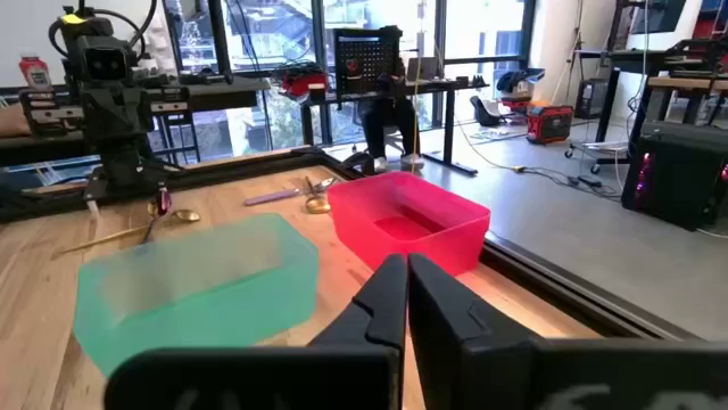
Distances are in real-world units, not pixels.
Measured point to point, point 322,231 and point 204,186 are 1.1ft apart.
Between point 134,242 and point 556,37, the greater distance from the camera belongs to point 556,37.
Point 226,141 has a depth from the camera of 11.5ft.
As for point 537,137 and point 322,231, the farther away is point 537,137.
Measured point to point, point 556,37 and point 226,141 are 15.8ft apart.
